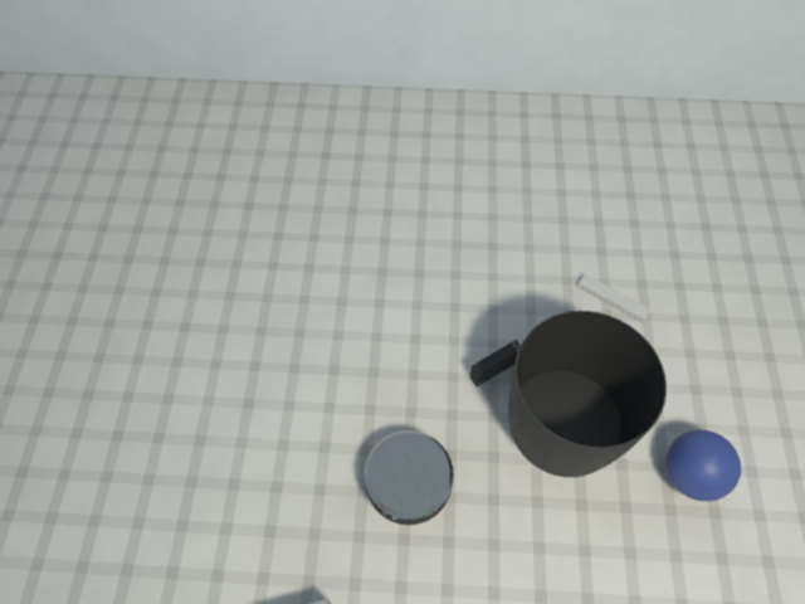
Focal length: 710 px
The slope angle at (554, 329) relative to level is 88 deg.
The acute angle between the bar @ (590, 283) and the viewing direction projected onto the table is 54 deg.
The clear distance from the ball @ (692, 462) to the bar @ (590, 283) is 14 cm.
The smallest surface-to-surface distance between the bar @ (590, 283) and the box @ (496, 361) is 11 cm.
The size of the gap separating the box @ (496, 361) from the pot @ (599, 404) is 2 cm.
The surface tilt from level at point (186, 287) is 0 deg.
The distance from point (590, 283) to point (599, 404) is 14 cm.
